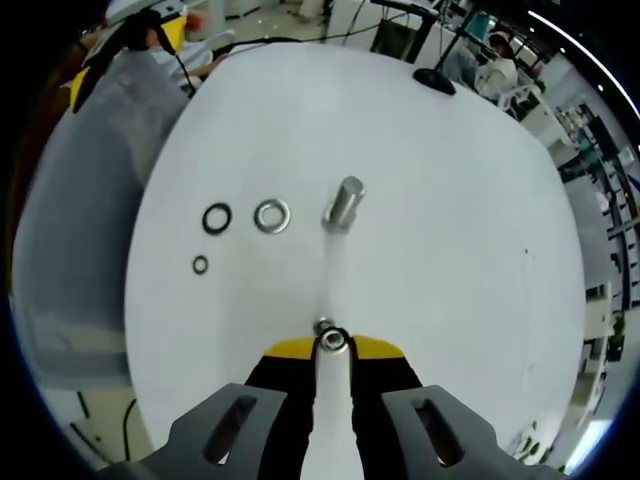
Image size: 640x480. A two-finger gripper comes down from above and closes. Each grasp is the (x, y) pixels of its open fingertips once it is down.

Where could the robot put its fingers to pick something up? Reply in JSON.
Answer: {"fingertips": [[318, 220], [368, 192]]}

